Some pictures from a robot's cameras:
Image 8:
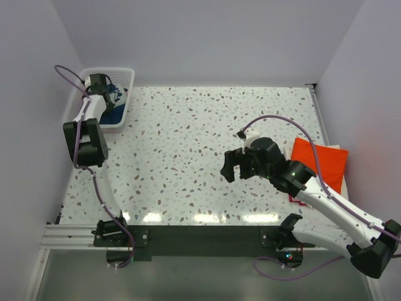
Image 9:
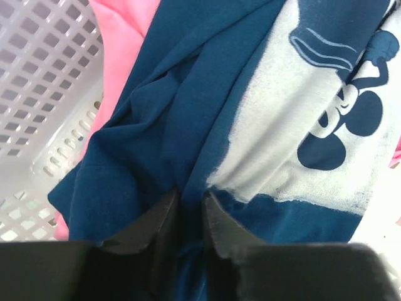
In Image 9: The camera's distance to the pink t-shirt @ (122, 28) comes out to 0.145 metres.
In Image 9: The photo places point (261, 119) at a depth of 0.136 metres.
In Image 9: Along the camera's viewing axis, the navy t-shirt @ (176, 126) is 0.134 metres out.
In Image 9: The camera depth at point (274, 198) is 0.149 metres.
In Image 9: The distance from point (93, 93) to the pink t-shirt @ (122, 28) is 0.064 metres.
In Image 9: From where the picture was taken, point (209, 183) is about 0.135 metres away.
